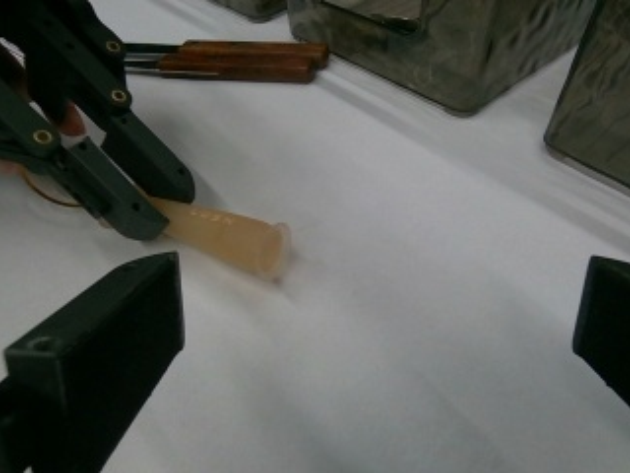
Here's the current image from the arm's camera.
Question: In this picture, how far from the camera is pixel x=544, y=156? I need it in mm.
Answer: 192 millimeters

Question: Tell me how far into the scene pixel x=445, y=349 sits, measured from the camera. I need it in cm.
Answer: 13.7 centimeters

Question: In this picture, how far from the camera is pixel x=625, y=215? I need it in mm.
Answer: 166 millimeters

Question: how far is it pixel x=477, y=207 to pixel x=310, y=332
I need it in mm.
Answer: 88 millimeters

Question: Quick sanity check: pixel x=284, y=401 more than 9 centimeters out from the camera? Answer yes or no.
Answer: Yes

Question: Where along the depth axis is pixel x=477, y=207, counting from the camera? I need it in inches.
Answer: 6.9 inches

